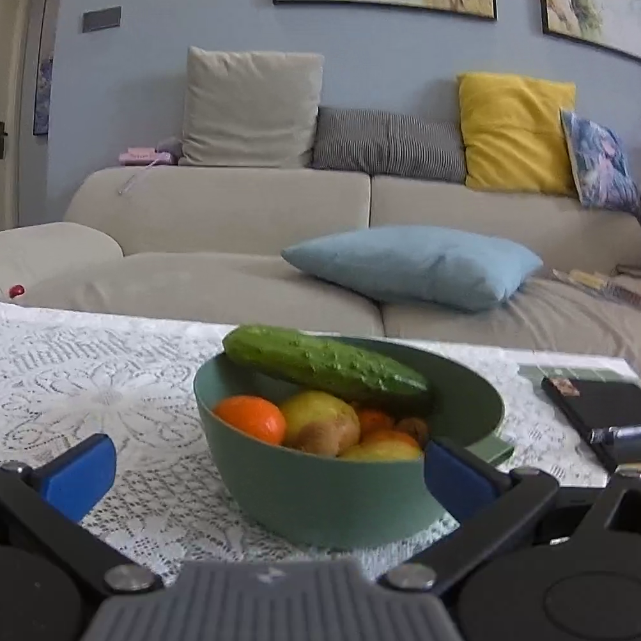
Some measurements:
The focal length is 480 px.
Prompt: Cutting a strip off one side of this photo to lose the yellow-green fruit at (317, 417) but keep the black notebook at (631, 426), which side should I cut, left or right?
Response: left

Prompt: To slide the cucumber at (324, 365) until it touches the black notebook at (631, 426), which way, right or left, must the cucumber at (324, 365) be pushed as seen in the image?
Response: right

